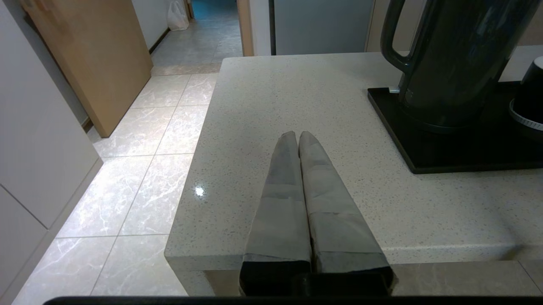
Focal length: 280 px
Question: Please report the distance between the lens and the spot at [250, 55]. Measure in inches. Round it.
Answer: 94 in

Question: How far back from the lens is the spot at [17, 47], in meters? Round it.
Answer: 1.20 m

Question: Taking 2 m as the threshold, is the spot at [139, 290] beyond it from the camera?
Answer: No

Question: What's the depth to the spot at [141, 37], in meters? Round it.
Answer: 2.57 m

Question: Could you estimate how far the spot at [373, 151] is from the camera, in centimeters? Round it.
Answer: 47 cm

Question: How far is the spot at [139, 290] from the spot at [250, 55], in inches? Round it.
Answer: 76 in

